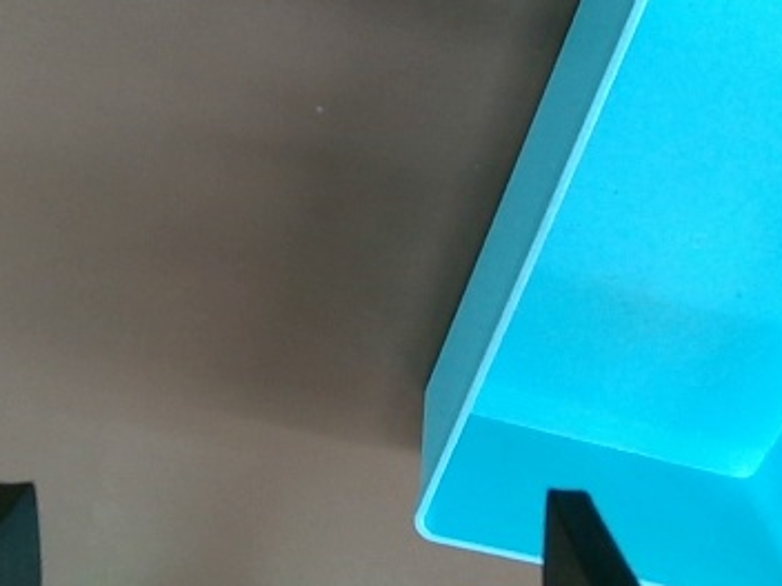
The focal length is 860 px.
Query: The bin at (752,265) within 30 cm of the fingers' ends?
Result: Nope
